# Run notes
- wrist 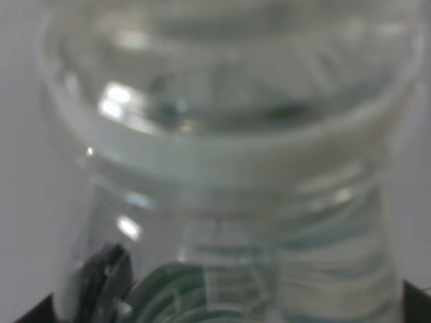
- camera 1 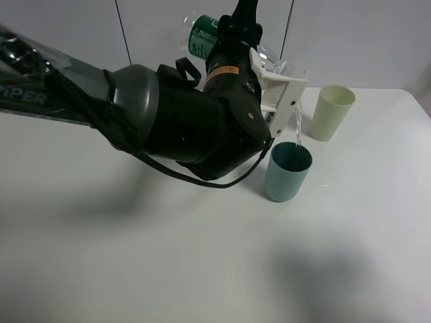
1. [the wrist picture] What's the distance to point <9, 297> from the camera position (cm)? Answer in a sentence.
In camera coordinates, point <9, 297> has a depth of 27.1 centimeters.
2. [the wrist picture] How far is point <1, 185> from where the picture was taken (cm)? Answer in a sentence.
Looking through the camera, point <1, 185> is about 28.6 centimeters away.
